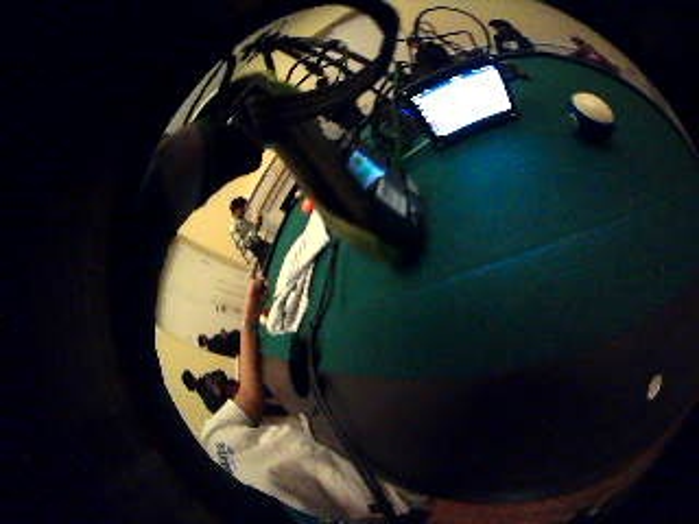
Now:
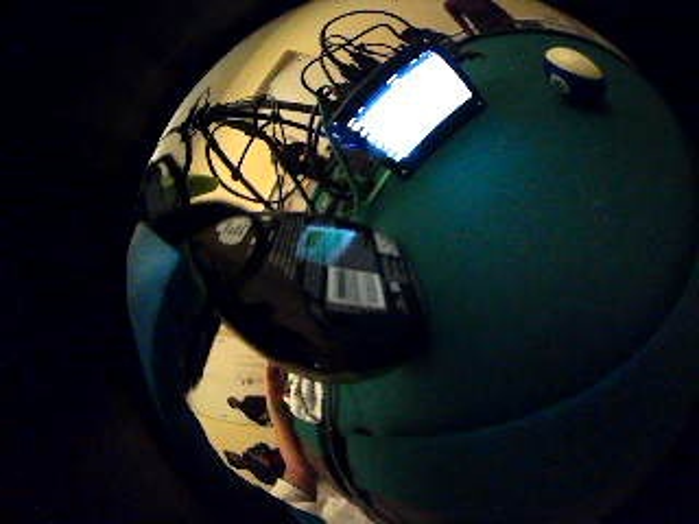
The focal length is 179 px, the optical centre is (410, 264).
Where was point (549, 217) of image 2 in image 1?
[525, 200]
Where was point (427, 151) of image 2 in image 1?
[461, 136]
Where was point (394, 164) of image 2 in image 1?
[433, 137]
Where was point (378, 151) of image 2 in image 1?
[426, 124]
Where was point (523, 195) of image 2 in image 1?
[514, 183]
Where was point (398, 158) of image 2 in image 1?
[438, 134]
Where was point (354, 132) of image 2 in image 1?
[414, 104]
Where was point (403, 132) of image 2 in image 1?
[449, 117]
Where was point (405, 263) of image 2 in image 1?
[420, 201]
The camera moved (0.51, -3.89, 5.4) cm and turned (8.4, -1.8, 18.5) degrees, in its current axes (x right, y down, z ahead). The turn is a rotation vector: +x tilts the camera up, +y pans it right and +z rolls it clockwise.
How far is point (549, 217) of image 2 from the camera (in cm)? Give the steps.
In image 1: (525, 200)
Lens distortion: too large to triangulate
Estimated depth ≈ 7.8 cm
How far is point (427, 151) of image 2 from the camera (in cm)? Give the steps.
In image 1: (461, 136)
Lens distortion: too large to triangulate
Estimated depth ≈ 17.1 cm
